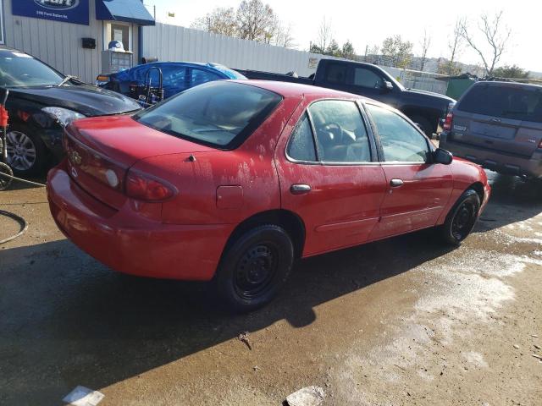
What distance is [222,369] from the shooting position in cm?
268

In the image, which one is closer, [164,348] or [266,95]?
[164,348]

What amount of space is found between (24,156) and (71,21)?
347 inches

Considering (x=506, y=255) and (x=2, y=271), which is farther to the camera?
(x=506, y=255)

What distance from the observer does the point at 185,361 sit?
2705 millimetres

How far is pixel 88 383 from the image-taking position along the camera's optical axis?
243cm

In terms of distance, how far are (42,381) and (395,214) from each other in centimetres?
297

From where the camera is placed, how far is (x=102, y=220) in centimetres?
264

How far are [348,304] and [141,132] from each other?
82.2 inches

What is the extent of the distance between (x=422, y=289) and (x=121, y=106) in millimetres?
4504

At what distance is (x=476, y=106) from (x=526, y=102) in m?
0.74

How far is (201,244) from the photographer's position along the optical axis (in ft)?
9.01

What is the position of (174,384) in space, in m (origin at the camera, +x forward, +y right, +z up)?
(2.51, -0.54, -1.02)

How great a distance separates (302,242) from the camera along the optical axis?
3.38 m

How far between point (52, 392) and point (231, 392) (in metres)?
0.94

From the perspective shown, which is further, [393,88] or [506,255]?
[393,88]

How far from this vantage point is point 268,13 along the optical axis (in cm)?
4194

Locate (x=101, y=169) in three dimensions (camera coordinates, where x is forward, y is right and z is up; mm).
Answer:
(2793, -1062, 209)

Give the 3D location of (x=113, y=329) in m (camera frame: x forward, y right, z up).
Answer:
(2.89, -1.02, -0.82)

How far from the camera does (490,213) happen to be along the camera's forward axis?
6852 mm

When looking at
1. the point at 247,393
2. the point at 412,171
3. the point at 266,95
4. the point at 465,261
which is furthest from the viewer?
the point at 465,261

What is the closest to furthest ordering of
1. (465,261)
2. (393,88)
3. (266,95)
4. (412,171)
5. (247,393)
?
(247,393) → (266,95) → (412,171) → (465,261) → (393,88)

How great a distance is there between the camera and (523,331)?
3.54 m
